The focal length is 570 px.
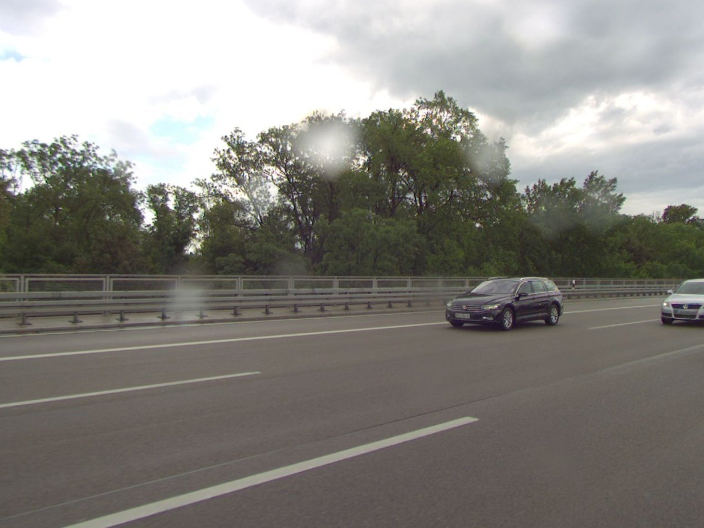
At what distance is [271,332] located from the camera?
14.0 m

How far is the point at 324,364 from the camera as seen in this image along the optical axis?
924 cm

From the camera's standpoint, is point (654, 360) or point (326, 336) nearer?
point (654, 360)

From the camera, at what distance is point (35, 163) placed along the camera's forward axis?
5279 centimetres

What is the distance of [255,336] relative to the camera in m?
13.1

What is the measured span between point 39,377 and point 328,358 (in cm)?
453

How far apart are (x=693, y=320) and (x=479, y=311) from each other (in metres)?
8.49

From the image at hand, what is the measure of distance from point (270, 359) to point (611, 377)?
17.4 ft

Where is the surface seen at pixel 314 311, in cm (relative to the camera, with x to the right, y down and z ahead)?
(-139, 167, 2077)

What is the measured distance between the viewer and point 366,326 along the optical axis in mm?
16057

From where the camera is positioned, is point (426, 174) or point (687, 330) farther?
point (426, 174)

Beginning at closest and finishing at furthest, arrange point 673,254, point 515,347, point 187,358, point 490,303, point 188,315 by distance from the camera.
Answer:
point 187,358
point 515,347
point 490,303
point 188,315
point 673,254

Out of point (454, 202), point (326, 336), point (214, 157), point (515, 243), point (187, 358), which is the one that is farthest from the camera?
point (214, 157)

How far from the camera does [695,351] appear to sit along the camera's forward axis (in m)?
11.6

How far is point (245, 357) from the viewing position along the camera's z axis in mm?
9889

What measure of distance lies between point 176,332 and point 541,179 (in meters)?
45.4

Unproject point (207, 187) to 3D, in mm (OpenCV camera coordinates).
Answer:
(-12836, -6489, 49582)

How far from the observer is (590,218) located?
48.1 metres

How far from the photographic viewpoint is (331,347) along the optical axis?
11463 mm

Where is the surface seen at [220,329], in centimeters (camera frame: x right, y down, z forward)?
(-339, 163, 1434)

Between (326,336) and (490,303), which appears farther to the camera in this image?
(490,303)

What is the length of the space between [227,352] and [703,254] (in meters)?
81.9

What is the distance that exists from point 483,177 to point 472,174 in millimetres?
2765
